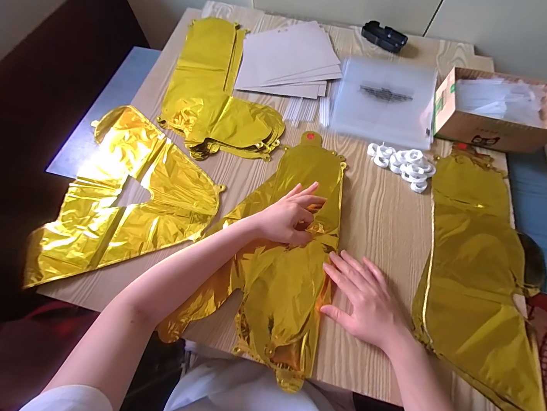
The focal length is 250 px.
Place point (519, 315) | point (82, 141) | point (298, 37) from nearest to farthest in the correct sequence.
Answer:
point (519, 315) < point (82, 141) < point (298, 37)

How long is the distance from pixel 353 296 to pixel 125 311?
0.312 m

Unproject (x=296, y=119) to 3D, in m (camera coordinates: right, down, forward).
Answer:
(0.051, -0.187, 0.538)

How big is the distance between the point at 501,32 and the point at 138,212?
929 millimetres

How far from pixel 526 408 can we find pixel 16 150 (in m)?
1.346

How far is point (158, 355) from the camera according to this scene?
1.014 meters

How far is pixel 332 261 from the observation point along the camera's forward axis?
398 mm

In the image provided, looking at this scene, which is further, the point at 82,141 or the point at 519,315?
the point at 82,141

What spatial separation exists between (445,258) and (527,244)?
0.180 meters

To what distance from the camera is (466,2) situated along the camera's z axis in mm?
568

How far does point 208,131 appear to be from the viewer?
0.522m

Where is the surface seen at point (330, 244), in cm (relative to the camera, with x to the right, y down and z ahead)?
(9.6, 6.5, 41.6)

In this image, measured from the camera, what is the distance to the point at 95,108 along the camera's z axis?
1.948ft

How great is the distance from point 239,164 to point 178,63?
1.125ft

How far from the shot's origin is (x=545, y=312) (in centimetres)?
71.4

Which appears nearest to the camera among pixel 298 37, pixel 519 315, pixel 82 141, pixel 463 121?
pixel 519 315

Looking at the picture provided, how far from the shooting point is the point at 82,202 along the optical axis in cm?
47.4

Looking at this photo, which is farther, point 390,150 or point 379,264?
point 390,150

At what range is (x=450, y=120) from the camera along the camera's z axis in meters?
0.467

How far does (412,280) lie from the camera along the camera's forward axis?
405 mm

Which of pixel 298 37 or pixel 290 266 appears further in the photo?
pixel 298 37

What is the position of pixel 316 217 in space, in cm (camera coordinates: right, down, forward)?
(7.5, 2.1, 42.1)

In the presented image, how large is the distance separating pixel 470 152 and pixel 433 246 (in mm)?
219
